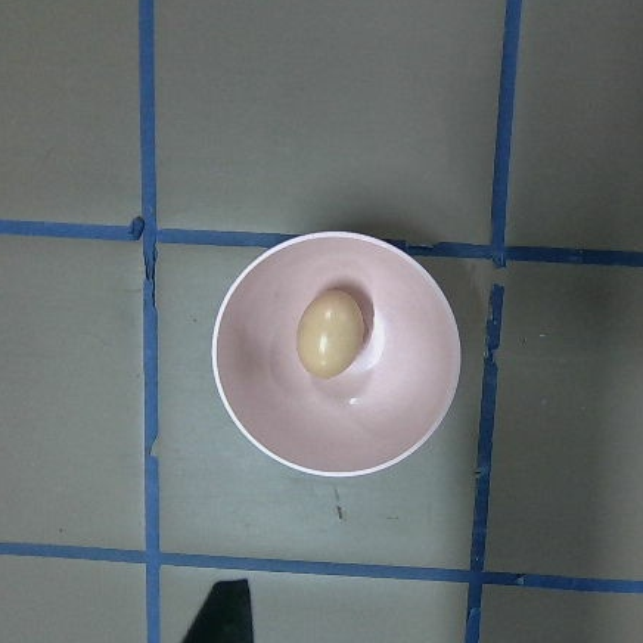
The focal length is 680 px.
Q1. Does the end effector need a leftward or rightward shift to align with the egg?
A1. Left.

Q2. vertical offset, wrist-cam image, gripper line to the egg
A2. Up by 0.037 m.

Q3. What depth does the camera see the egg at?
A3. Around 0.432 m.

